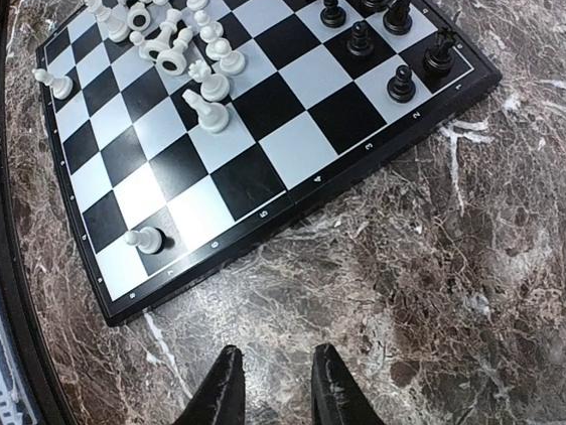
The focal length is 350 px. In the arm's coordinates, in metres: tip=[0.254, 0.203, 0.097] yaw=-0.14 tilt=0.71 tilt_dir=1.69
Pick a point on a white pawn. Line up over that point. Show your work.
White pawn: at (148, 240)
Going straight down, the gripper lands at: (314, 317)
Gap right in the picture ~ -0.089 m
Gap up in the picture ~ 0.042 m
Picture right, in the arm's axes = (cos(yaw), sin(yaw)) = (cos(-0.14), sin(-0.14)) = (0.990, -0.140)
Picture up, in the arm's axes = (-sin(yaw), cos(yaw)) = (0.140, 0.990)
Move = gap right * picture right + gap up * picture up = -0.089 * (0.990, -0.140) + 0.042 * (0.140, 0.990) = (-0.082, 0.054) m
Goal = tip + move = (0.254, 0.203) + (-0.082, 0.054) = (0.172, 0.257) m
Distance to move = sqrt((-0.082)**2 + 0.054**2) = 0.098 m
Lined up to begin with (within 0.02 m)? 0.098 >= 0.02, so no
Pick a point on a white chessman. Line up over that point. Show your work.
White chessman: at (60, 86)
Going straight down, the gripper lands at: (314, 317)
Gap right in the picture ~ -0.189 m
Gap up in the picture ~ 0.160 m
Picture right, in the arm's axes = (cos(yaw), sin(yaw)) = (cos(-0.14), sin(-0.14)) = (0.990, -0.140)
Picture up, in the arm's axes = (-sin(yaw), cos(yaw)) = (0.140, 0.990)
Move = gap right * picture right + gap up * picture up = -0.189 * (0.990, -0.140) + 0.160 * (0.140, 0.990) = (-0.165, 0.185) m
Goal = tip + move = (0.254, 0.203) + (-0.165, 0.185) = (0.089, 0.388) m
Distance to move = sqrt((-0.165)**2 + 0.185**2) = 0.248 m
Lined up to begin with (within 0.02 m)? 0.248 >= 0.02, so no
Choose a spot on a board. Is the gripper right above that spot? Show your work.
Board: at (316, 121)
Going straight down, the gripper lands at: (314, 317)
Gap right in the picture ~ 0.007 m
Gap up in the picture ~ 0.104 m
Picture right, in the arm's axes = (cos(yaw), sin(yaw)) = (cos(-0.14), sin(-0.14)) = (0.990, -0.140)
Picture up, in the arm's axes = (-sin(yaw), cos(yaw)) = (0.140, 0.990)
Move = gap right * picture right + gap up * picture up = 0.007 * (0.990, -0.140) + 0.104 * (0.140, 0.990) = (0.021, 0.102) m
Goal = tip + move = (0.254, 0.203) + (0.021, 0.102) = (0.275, 0.305) m
Distance to move = sqrt(0.021**2 + 0.102**2) = 0.104 m
Lined up (within 0.02 m)? 0.104 >= 0.02, so no
